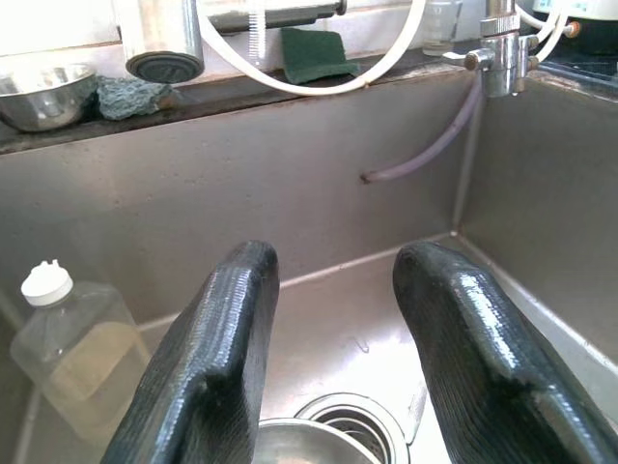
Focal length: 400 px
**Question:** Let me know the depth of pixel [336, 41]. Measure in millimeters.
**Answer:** 384 mm

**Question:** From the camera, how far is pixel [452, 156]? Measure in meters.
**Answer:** 0.454 m

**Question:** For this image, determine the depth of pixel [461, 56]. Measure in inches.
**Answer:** 10.5 in

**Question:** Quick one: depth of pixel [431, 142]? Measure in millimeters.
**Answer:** 433 mm

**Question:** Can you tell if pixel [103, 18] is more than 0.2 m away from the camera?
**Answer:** Yes

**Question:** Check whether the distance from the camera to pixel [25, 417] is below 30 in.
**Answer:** Yes

